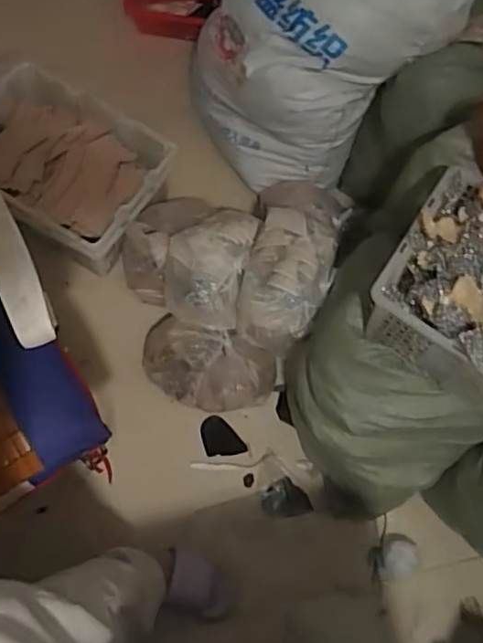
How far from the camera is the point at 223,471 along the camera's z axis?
136.3 cm

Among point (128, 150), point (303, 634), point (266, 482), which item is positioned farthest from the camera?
point (128, 150)

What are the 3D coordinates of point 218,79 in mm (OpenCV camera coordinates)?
(-61, -623, 1455)

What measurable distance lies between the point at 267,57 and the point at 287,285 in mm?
534

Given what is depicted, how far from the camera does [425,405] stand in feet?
3.568

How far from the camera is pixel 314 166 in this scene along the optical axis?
153.8 cm

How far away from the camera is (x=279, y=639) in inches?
48.01

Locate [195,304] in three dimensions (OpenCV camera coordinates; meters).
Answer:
(-0.105, -0.046, 1.328)

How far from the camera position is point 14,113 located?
1.483 metres

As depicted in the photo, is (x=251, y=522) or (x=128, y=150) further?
(x=128, y=150)

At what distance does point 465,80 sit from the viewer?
125.1cm

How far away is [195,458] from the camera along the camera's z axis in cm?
137.5

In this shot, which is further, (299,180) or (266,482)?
(299,180)

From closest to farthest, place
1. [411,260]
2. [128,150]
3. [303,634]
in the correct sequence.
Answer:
[411,260] < [303,634] < [128,150]

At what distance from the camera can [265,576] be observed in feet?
4.247

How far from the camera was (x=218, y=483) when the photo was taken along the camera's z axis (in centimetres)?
135.5

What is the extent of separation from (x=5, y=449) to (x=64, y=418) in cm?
9.0

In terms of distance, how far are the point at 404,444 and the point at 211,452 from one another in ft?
1.435

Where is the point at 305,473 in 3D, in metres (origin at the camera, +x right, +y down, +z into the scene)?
(0.140, 0.325, 1.355)

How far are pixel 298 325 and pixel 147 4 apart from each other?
3.917 ft

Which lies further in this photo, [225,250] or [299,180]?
[299,180]

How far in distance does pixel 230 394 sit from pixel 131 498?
1.034 ft

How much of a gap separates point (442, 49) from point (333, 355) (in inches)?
30.46
